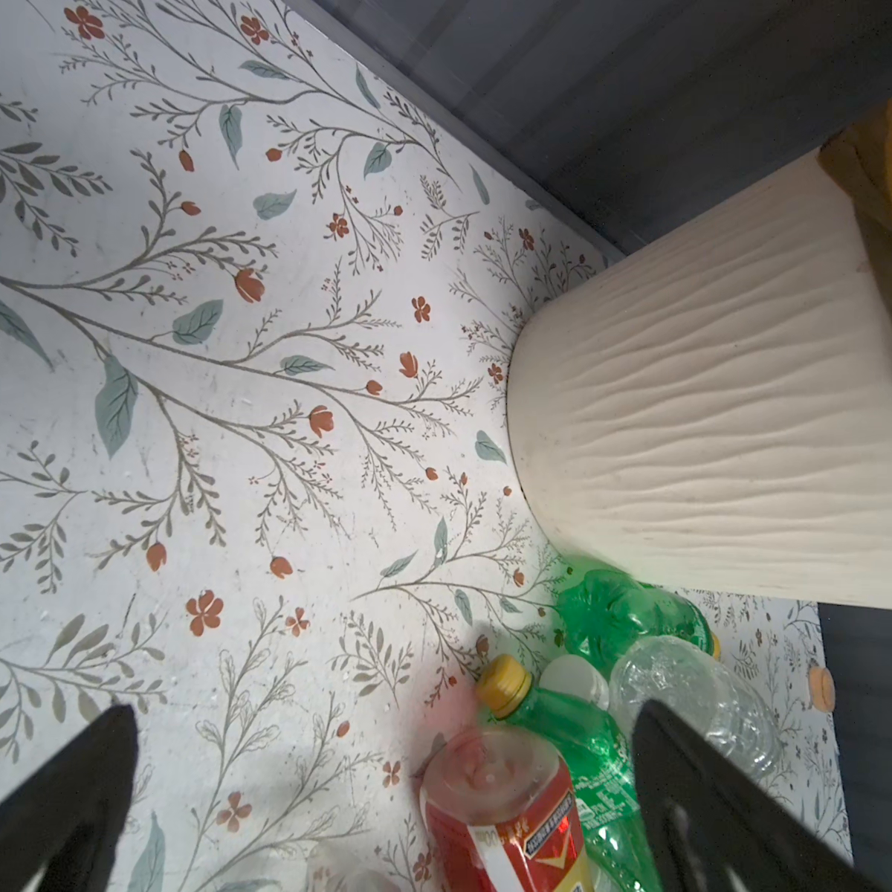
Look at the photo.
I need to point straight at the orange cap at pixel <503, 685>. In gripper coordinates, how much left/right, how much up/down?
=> Right 7.1 cm / down 15.2 cm
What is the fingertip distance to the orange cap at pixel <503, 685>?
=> About 21.4 cm
